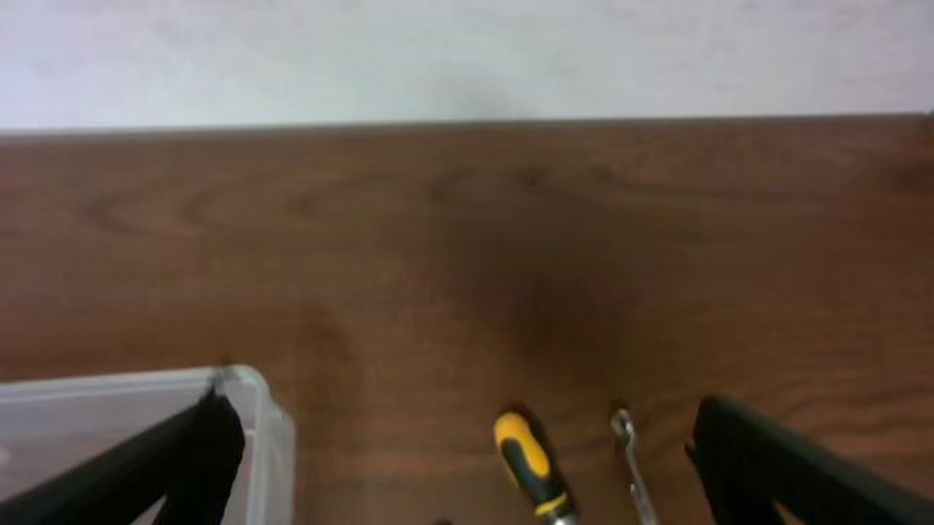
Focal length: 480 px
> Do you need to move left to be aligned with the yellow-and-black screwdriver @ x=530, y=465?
no
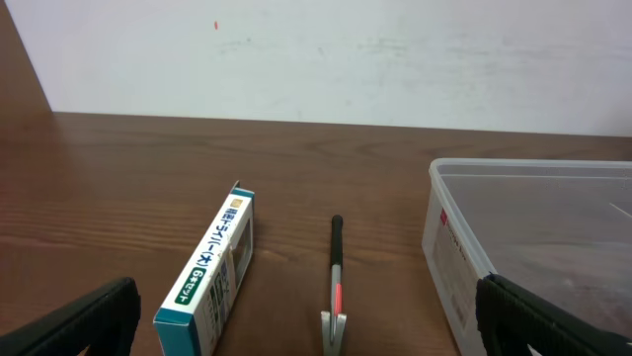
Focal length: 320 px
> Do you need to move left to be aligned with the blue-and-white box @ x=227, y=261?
yes
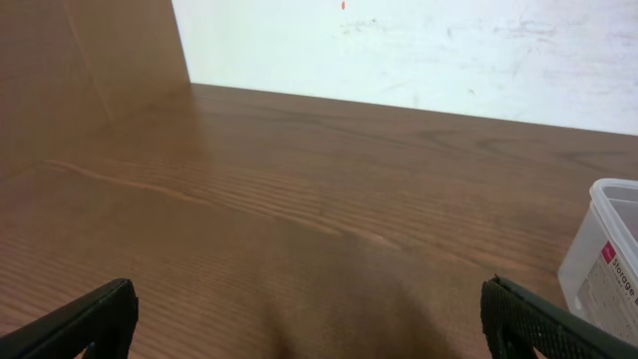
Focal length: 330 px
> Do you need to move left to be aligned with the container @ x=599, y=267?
no
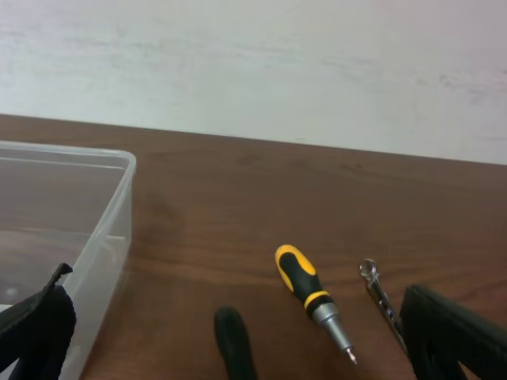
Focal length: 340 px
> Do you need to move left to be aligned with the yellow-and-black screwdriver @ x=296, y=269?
no
